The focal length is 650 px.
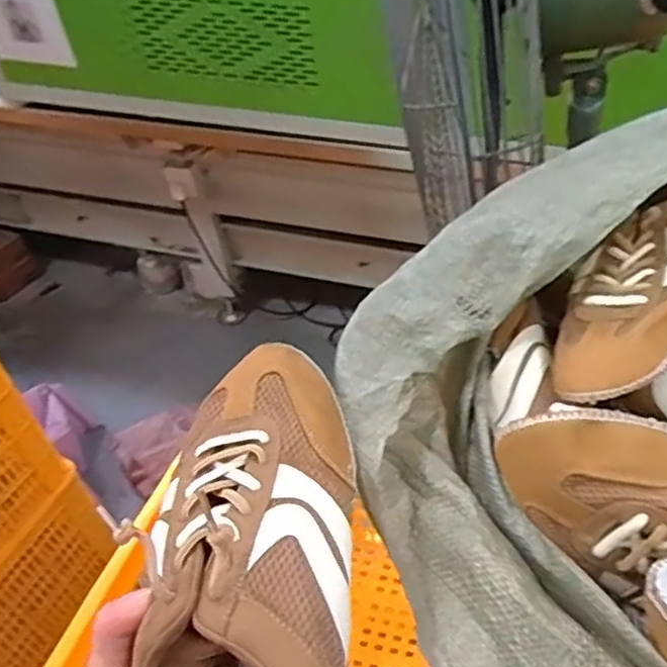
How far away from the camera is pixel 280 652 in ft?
0.901

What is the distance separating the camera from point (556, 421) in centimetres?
31.3

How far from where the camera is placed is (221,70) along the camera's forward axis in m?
1.431

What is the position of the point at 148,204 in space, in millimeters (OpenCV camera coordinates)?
(-493, -344, 1911)

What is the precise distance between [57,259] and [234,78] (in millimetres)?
1086

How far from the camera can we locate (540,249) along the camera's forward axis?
42.5 centimetres

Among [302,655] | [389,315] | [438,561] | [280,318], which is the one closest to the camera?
[302,655]

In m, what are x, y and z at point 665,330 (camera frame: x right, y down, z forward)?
(0.208, -0.002, 0.388)

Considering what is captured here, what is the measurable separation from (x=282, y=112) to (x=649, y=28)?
0.928 m

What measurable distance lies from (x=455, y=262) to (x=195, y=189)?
4.793ft

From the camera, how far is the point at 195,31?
1353mm

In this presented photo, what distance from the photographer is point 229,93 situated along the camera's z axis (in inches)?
58.81

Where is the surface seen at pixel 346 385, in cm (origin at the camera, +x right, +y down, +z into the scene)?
(0.9, 3.4, 41.5)

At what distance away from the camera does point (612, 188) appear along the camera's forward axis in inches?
16.37

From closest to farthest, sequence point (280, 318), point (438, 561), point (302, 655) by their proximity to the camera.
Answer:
point (302, 655) < point (438, 561) < point (280, 318)

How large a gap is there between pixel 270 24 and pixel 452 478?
116.3 cm

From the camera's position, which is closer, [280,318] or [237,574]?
[237,574]

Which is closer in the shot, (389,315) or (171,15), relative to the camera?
(389,315)

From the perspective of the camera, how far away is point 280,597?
295 millimetres

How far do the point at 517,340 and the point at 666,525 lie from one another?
0.176 meters

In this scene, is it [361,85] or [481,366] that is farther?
[361,85]

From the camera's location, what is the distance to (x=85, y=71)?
1.520m

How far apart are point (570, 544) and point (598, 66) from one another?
0.682 metres
